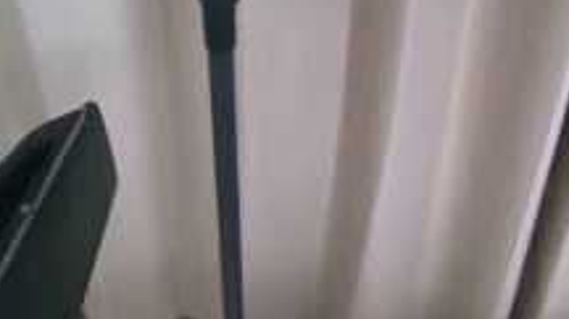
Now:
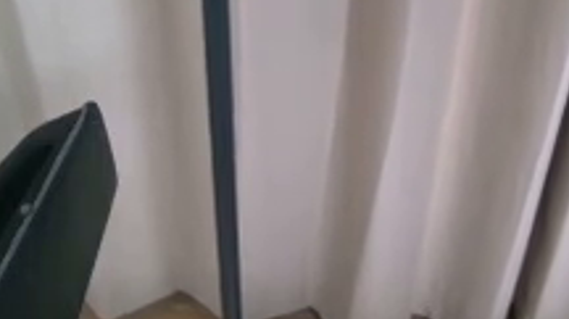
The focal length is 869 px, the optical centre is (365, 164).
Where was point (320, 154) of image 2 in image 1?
[319, 197]
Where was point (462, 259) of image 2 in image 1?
[456, 295]
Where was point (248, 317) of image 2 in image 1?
out of view
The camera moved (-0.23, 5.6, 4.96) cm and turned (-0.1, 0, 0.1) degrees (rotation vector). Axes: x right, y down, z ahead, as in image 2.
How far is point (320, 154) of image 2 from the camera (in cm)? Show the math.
Match in image 1: (319, 197)
Lens distortion: small
Without the rotation = (319, 197) rotated by (0.1, 0, -0.1) degrees = (319, 196)
Shift in y = 196 − 154 = 42 px
Pixels from centre = 196 − 164 = 32 px
Depth = (focal length × move down − pixels from centre × move ahead) / shift = (869 × 5.6 − 32 × 4.96) / 42 = (4866.4 − 158.72) / 42 = 4707.68 / 42 = 112.1 cm
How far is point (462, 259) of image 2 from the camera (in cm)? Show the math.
Match in image 1: (456, 295)
Lens distortion: small
Without the rotation = (456, 295) rotated by (0.1, 0, -0.1) degrees = (456, 293)
Shift in y = 293 − 259 = 34 px
Pixels from centre = 293 − 164 = 129 px
Depth = (focal length × move down − pixels from centre × move ahead) / shift = (869 × 5.6 − 129 × 4.96) / 34 = (4866.4 − 639.84) / 34 = 4226.56 / 34 = 124.3 cm
